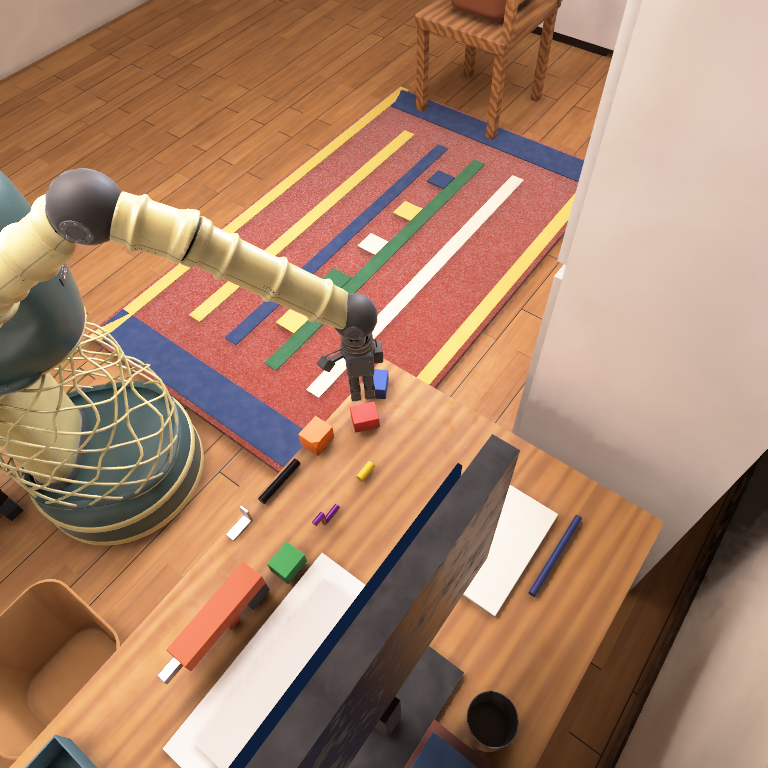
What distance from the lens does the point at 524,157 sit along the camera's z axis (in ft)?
10.608

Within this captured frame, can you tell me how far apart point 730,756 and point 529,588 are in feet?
1.354

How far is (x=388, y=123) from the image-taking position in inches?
135.40

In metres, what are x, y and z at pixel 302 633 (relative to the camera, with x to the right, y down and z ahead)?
(-0.156, 0.478, 1.230)

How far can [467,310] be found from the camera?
2685 millimetres

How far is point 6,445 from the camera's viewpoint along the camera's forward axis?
171.9 centimetres

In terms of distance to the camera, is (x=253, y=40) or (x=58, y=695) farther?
(x=253, y=40)

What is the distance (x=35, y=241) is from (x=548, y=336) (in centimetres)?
100.0

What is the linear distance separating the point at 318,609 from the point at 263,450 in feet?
3.724

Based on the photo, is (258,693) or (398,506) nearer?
(258,693)

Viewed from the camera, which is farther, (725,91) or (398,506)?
(398,506)

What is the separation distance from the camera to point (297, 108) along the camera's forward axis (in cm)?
359.3

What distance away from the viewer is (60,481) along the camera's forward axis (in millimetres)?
2040

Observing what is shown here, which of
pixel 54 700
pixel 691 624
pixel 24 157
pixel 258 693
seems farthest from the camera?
pixel 24 157

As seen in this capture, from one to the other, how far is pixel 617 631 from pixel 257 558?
124.0 cm

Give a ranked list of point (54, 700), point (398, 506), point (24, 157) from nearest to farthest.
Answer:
point (398, 506), point (54, 700), point (24, 157)

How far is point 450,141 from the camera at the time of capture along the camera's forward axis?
333.6 cm

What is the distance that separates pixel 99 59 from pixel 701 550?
4195mm

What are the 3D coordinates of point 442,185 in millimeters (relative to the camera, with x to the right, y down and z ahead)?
(284, -964, 3119)

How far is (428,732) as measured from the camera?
1.109 m

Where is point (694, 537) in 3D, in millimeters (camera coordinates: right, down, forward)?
(1034, 511, 2139)

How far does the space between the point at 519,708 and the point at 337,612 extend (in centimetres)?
37.5

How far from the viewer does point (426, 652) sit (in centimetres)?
121.1
